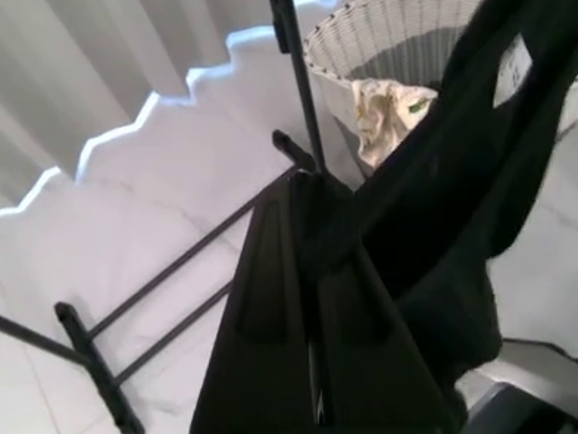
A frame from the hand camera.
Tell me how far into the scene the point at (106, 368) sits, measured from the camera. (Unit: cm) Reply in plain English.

Looking through the camera, the point at (106, 368) is about 107.1 centimetres away.

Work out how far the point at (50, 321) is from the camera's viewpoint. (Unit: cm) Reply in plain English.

The camera is separated from the point at (50, 321) by 116.1 centimetres.

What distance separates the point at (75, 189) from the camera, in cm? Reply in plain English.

Looking through the camera, the point at (75, 189) is about 134.9 centimetres away.

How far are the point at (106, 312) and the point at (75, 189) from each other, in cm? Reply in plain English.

From the point at (106, 312) to the point at (75, 189) it is 41.3 centimetres.

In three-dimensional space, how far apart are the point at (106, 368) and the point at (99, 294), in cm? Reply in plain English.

A straight line from the point at (106, 368) to the point at (99, 294) would be 19.5 centimetres long.

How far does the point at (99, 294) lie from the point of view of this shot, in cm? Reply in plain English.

Looking through the camera, the point at (99, 294) is about 117.7 centimetres away.

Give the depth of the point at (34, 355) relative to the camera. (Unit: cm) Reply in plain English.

The point at (34, 355) lies at roughly 111.8 centimetres from the camera.

